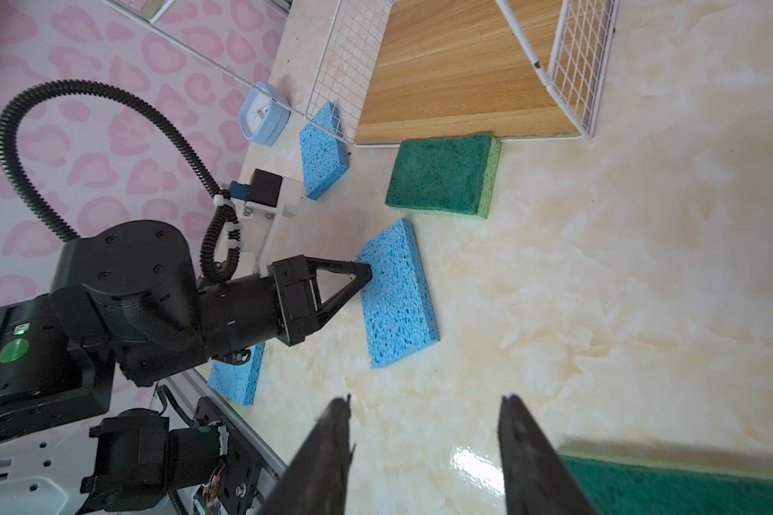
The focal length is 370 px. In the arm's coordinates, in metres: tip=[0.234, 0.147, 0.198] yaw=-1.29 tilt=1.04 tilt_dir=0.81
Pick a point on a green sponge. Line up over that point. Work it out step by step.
Green sponge: pixel (694, 496)
Spot straight below the gripper: (621, 389)
Gap right in the picture ≈ 0.031 m
Gap up in the picture ≈ -0.044 m
Picture right, in the arm's axes = (cos(yaw), sin(yaw)) = (cos(-1.29), sin(-1.29)) = (0.277, -0.961)
Picture up, in the arm's axes = (-sin(yaw), cos(yaw)) = (0.961, 0.277)
Move = gap right × picture right + gap up × picture up = 0.031 × (0.277, -0.961) + (-0.044) × (0.961, 0.277) = (-0.034, -0.042) m
Goal = tip + move = (0.234, 0.147) + (-0.034, -0.042) = (0.200, 0.105) m
Distance to move = √((-0.034)² + (-0.042)²) = 0.054 m
Lined up before moving (within 0.02 m)? 0.054 ≥ 0.02, so no
